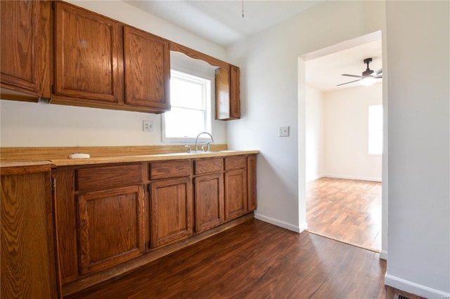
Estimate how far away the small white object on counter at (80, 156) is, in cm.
162.2
